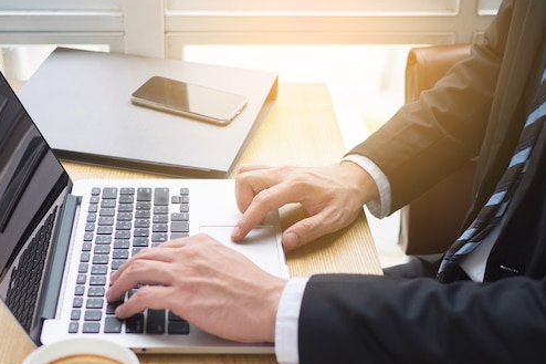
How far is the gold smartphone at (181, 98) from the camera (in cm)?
131.4
